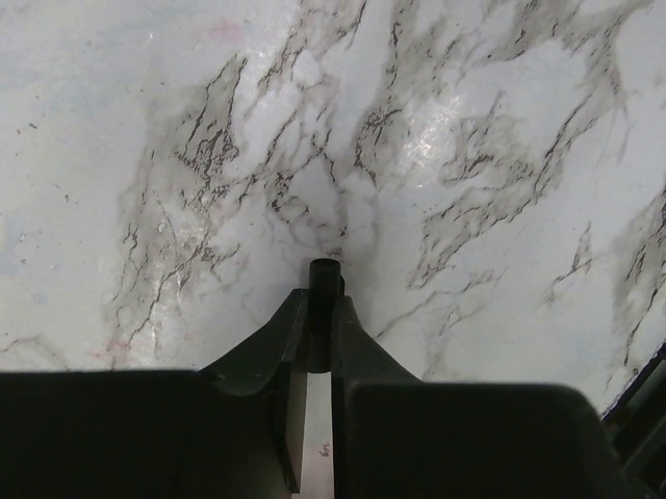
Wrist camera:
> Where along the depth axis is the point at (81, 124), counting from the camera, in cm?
13.0
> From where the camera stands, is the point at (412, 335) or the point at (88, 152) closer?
point at (88, 152)
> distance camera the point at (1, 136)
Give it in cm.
12.9
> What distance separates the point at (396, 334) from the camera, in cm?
16.2
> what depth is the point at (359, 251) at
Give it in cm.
15.1
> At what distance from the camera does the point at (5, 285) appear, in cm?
14.1
